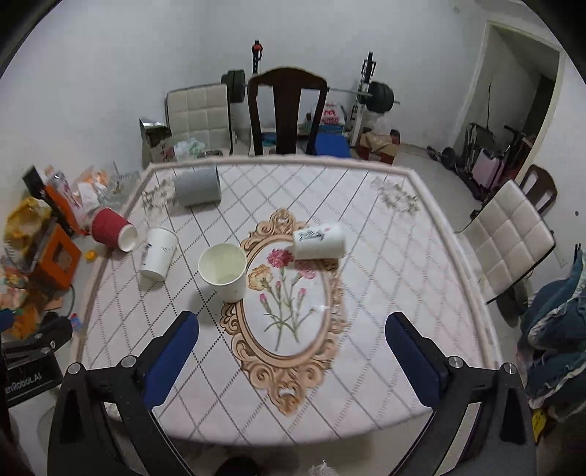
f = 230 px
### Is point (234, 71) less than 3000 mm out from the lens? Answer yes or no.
yes

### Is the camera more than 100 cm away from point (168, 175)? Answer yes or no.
no

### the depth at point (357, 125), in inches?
74.8 in

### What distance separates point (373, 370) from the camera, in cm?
30.7 cm

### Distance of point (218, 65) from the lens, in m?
1.487 m

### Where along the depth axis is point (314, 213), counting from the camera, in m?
0.505 m

